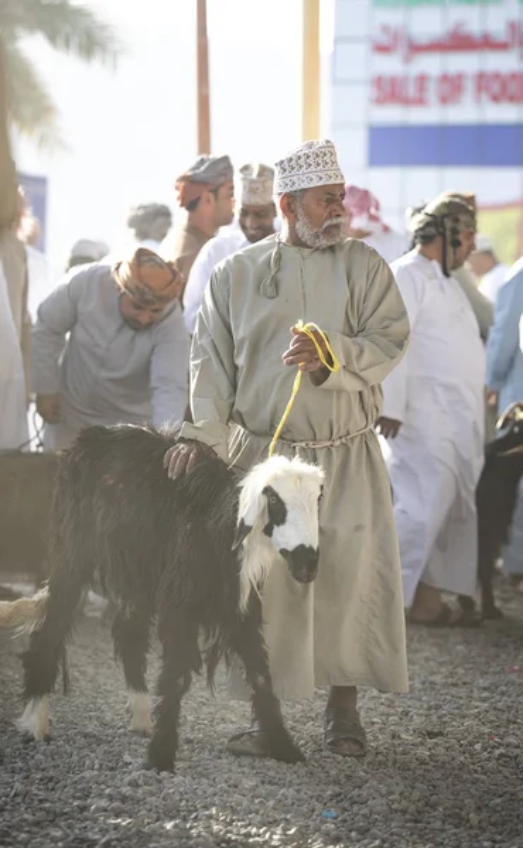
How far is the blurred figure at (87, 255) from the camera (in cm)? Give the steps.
Endpoints: (67, 263), (108, 249)
Real span ≈ 32.1 cm
Span in the image = √((108 - 67)² + (263 - 249)²) = 43 px
Focal length ≈ 3070 px
Distance = focal length · real span / span in the image = 3070 · 32.1 / 43 = 2291.8 cm
